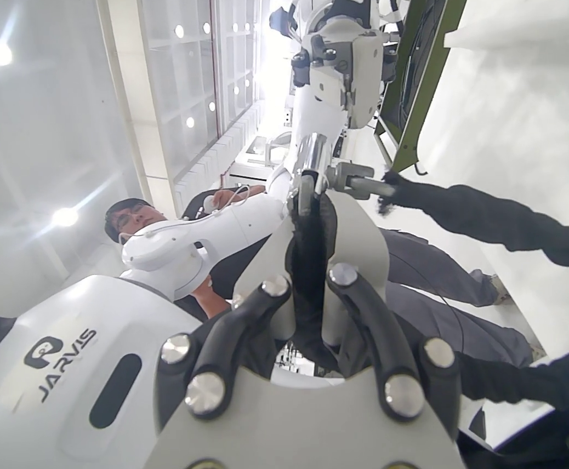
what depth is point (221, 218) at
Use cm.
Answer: Seen from the camera, point (221, 218) lies at a depth of 50.8 centimeters.
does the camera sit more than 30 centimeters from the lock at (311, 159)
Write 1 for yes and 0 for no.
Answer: 0
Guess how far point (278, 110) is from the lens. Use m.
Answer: Point (278, 110) lies at roughly 6.669 meters from the camera.
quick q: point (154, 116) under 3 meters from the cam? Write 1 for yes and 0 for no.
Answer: 0
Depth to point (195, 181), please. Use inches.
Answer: The depth of point (195, 181) is 247.1 inches.
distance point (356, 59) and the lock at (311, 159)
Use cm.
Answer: The distance of point (356, 59) from the lock at (311, 159) is about 10.1 centimeters.
